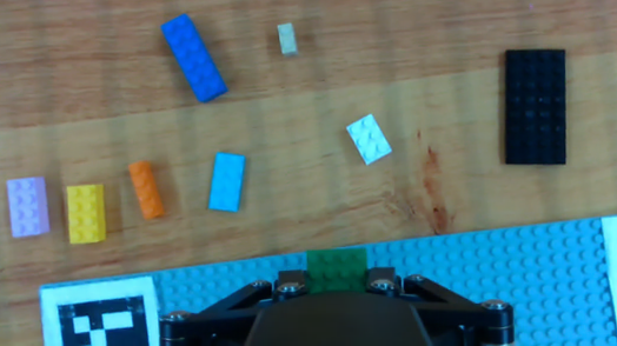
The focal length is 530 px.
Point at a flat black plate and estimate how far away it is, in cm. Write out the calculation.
Location: (533, 106)
Opposite edges: (535, 50), (535, 164)
Size in pixels = 164 - 50 = 114 px
Actual size ≈ 6.1 cm
Distance from the camera = focal length * actual size / size in pixels = 530 * 6.1 / 114 = 28.4 cm
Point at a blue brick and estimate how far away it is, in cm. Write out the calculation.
Location: (196, 57)
Opposite edges: (173, 19), (214, 98)
Size in pixels = sqrt((214 - 173)^2 + (98 - 19)^2) = 89 px
Actual size ≈ 4.8 cm
Distance from the camera = focal length * actual size / size in pixels = 530 * 4.8 / 89 = 28.6 cm
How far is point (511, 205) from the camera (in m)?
0.291
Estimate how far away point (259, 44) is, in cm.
29.5
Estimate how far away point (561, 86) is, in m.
0.285
